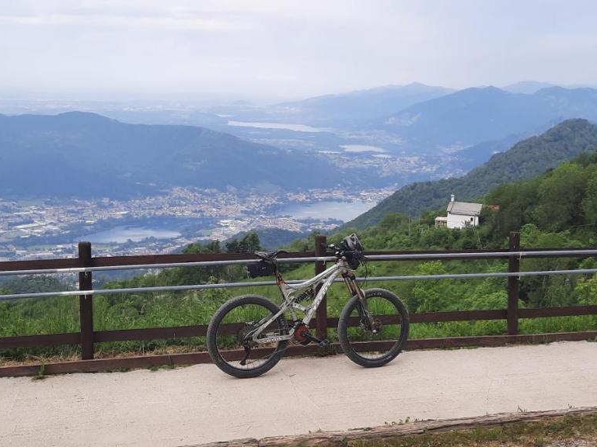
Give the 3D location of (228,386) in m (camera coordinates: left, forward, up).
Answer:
(0.56, 5.80, -1.32)

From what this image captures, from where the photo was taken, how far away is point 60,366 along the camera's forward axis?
20.0 ft

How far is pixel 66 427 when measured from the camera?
4.97 m

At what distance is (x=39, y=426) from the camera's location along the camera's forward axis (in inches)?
197

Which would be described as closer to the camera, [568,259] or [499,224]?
[568,259]

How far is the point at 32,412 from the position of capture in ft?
17.2

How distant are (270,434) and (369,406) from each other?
888mm

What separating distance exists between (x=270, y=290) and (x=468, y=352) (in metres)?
2.52

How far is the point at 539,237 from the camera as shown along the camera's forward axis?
51.3 meters

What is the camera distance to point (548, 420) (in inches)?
199

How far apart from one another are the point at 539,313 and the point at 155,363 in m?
3.85

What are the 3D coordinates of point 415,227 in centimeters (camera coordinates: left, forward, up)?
(-1145, 7038, -42)

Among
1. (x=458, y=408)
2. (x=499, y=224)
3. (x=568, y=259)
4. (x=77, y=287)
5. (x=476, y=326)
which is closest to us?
(x=458, y=408)

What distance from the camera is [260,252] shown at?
244 inches

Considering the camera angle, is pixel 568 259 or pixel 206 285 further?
pixel 568 259

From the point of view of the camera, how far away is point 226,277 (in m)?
8.20

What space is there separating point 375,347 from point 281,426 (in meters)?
1.81

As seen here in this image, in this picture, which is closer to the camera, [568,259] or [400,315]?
[400,315]

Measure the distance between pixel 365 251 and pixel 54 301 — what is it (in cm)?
328

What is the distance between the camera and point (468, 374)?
6.14 meters

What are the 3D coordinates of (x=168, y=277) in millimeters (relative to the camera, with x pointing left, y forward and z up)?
(1654, 9165, -687)

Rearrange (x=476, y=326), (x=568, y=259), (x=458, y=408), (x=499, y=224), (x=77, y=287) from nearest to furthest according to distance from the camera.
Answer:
(x=458, y=408)
(x=77, y=287)
(x=476, y=326)
(x=568, y=259)
(x=499, y=224)

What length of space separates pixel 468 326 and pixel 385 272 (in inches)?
991
